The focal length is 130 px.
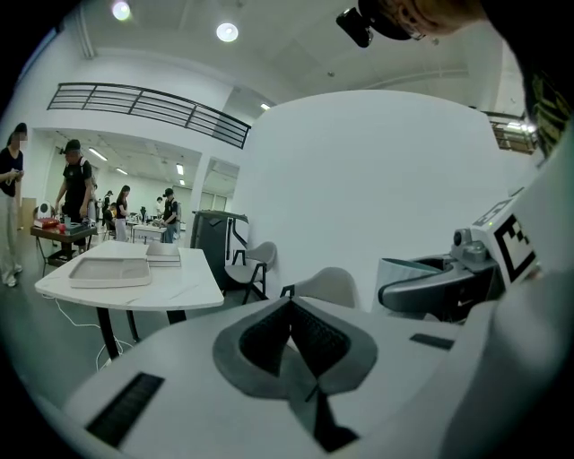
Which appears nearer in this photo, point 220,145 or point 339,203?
point 339,203

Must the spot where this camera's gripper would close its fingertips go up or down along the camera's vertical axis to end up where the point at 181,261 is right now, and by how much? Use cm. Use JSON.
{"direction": "down", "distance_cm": 11.4}

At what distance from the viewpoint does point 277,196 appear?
171.8 cm

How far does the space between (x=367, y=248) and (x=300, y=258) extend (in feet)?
2.098

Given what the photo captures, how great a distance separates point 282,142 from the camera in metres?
1.826

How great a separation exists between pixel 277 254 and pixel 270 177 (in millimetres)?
1142

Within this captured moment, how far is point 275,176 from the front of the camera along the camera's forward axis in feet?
5.986

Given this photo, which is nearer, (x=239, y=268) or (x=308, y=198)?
(x=308, y=198)

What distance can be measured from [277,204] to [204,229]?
97.3cm

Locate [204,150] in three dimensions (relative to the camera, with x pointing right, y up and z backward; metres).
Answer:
(-1.889, 1.823, -2.534)

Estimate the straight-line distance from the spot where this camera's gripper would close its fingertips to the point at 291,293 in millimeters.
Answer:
928

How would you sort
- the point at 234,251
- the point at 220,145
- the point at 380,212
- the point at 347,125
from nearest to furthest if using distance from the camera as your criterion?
the point at 380,212 → the point at 347,125 → the point at 234,251 → the point at 220,145

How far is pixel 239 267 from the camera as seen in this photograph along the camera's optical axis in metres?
1.542

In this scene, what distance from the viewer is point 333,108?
3.924ft

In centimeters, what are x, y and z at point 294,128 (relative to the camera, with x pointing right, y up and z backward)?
(8.9, 145.1, -166.7)

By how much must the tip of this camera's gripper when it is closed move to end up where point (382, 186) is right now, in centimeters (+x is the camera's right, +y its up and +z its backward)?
(65.6, 36.7, -71.2)

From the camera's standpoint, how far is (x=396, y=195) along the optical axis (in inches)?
29.33

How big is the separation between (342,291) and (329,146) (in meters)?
1.314

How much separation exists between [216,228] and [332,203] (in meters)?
1.350

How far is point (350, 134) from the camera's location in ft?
3.397

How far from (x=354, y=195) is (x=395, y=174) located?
334 millimetres

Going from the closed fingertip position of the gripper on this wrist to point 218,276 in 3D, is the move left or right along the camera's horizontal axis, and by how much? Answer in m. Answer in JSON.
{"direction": "left", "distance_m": 0.913}

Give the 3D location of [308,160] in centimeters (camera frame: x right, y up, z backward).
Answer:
(21.8, 77.1, -139.9)

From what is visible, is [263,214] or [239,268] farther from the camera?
[263,214]

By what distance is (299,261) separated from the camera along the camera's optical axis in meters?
1.314

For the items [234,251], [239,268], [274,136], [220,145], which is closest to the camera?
[239,268]

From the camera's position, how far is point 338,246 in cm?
103.1
